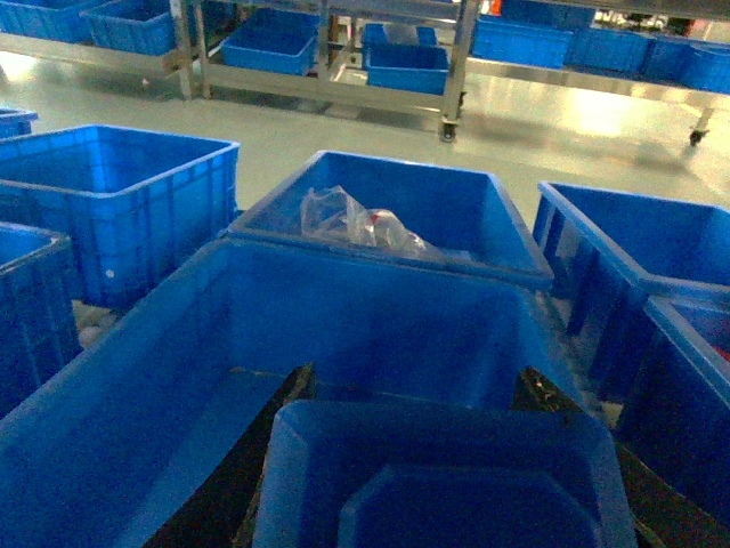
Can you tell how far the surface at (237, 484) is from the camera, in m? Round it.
Roughly 0.06 m from the viewpoint.
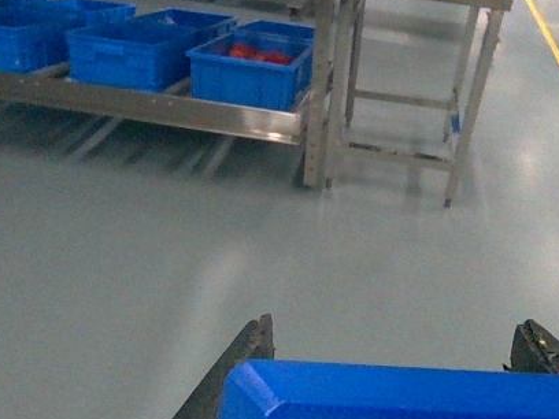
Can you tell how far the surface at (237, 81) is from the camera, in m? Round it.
Roughly 1.86 m from the viewpoint.
